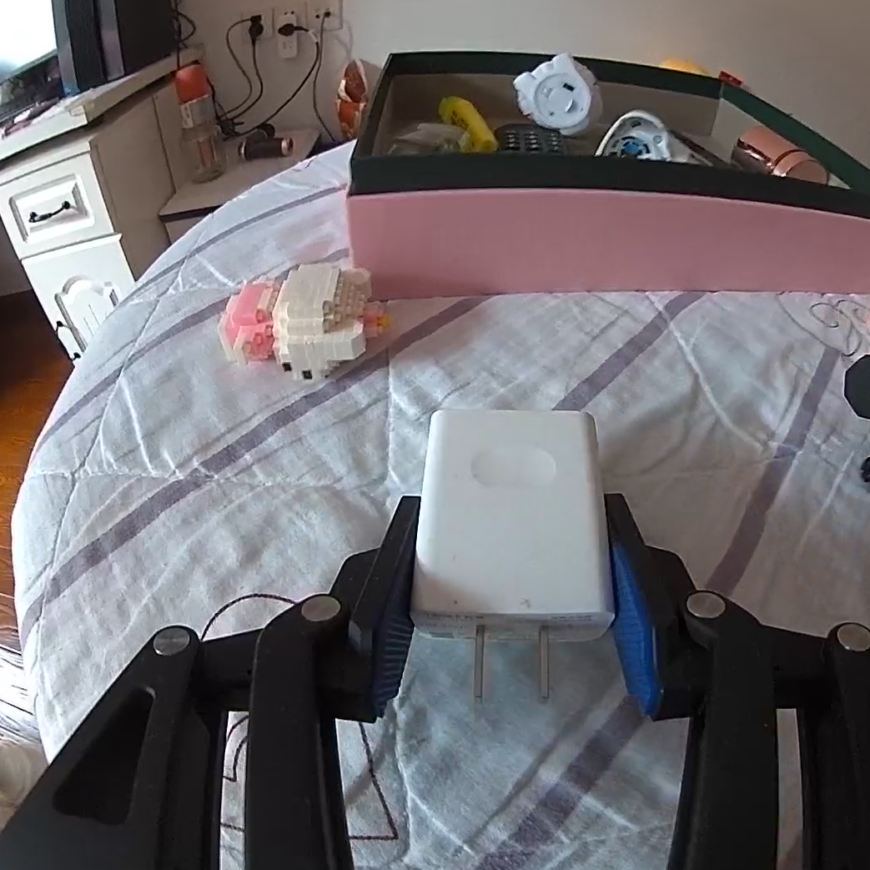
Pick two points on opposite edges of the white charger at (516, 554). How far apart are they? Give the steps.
Physical span ≈ 3.7 cm
Edge pixels: (416, 554), (608, 554)
Span in the image = 608 - 416 = 192 px
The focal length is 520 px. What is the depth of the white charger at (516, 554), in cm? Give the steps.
Depth = focal length · physical span / span in the image = 520 · 3.7 / 192 = 10.0 cm
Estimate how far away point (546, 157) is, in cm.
16.8
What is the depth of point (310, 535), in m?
0.121
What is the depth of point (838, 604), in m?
0.112
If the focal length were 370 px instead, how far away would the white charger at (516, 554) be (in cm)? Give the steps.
Depth = focal length · physical span / span in the image = 370 · 3.7 / 192 = 7.1 cm
